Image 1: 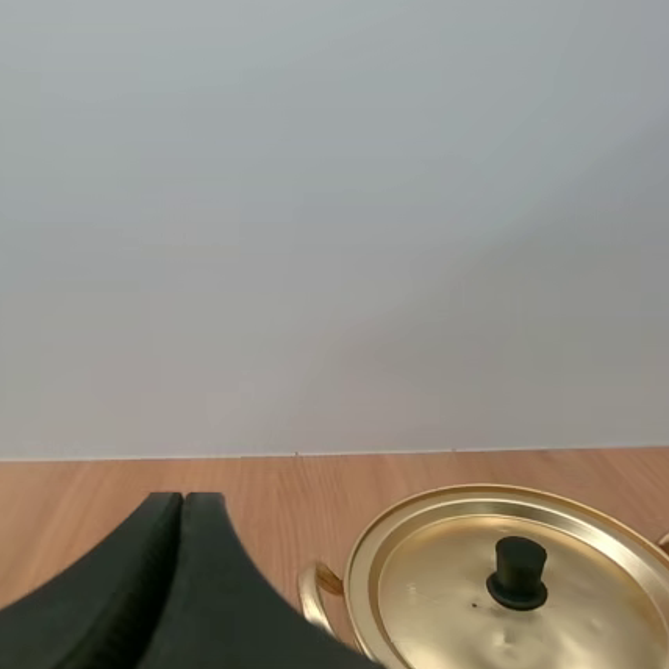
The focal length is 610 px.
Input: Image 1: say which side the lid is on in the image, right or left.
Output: Right
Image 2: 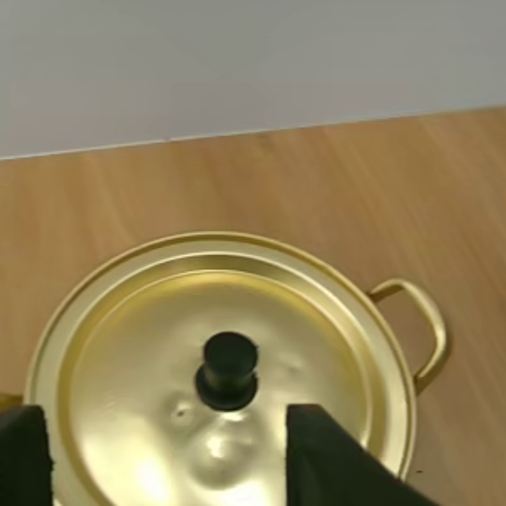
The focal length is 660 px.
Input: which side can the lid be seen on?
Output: Left
